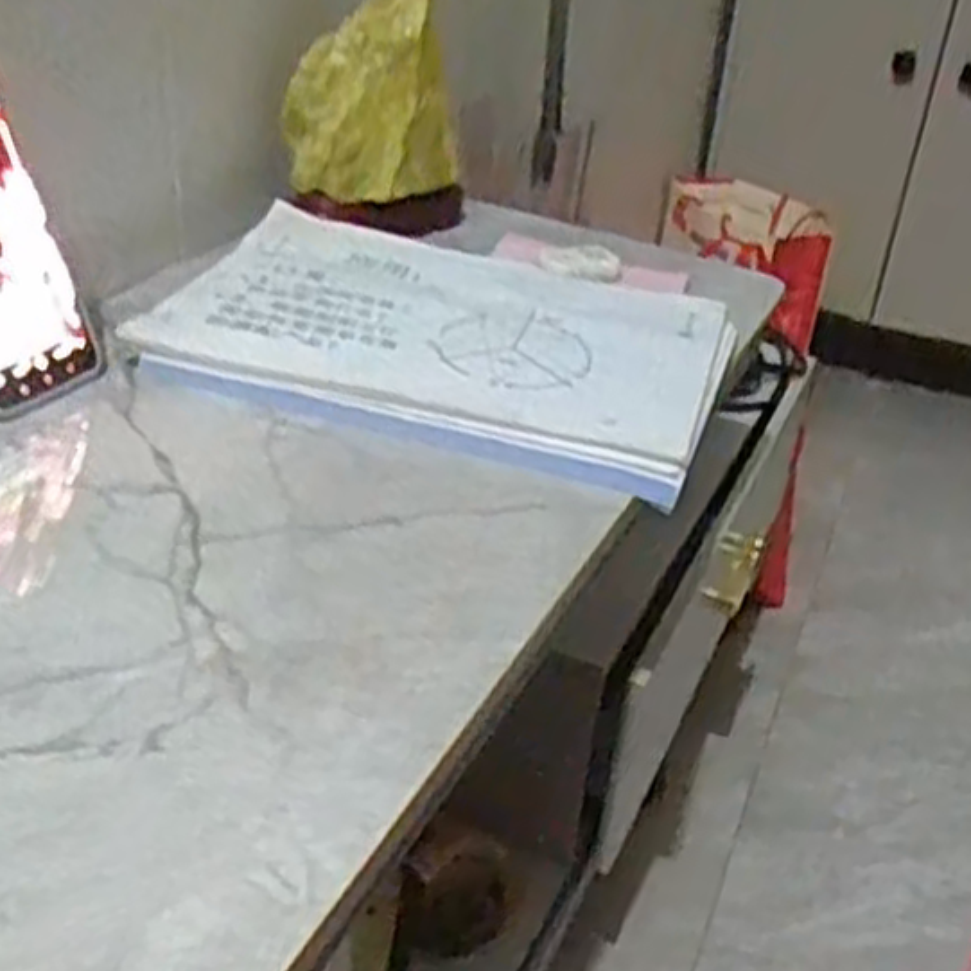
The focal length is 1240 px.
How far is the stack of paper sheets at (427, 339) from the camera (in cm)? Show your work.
Endpoints: (125, 320), (688, 473)
Physical size ≈ 33.2 cm
Size in pixels = √((688 − 125)² + (473 − 320)²) = 583 px
Distance from the camera = focal length × physical size ÷ size in pixels = 1240 × 33.2 ÷ 583 = 70.6 cm
